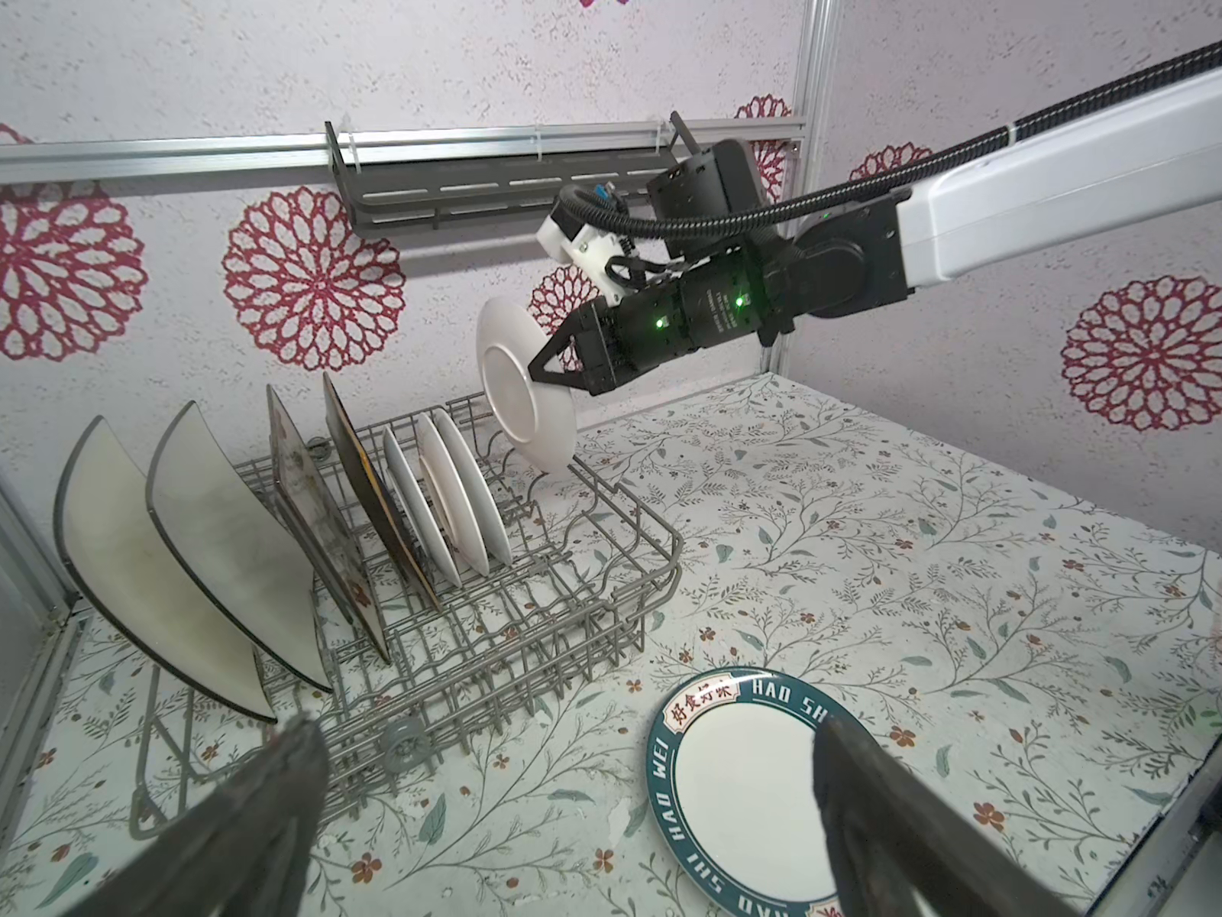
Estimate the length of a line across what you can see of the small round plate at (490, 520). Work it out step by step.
Real size ~ 16.2 cm
Opposite edges: (444, 410), (507, 564)
Apparent size = sqrt((507 - 444)**2 + (564 - 410)**2) = 166 px
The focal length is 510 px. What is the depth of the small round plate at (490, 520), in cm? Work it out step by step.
Depth = focal length * real size / apparent size = 510 * 16.2 / 166 = 49.8 cm
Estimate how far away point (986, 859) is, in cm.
6.0
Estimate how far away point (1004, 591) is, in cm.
53.0
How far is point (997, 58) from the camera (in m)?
0.662
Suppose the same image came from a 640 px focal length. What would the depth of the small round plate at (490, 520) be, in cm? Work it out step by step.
Depth = focal length * real size / apparent size = 640 * 16.2 / 166 = 62.5 cm
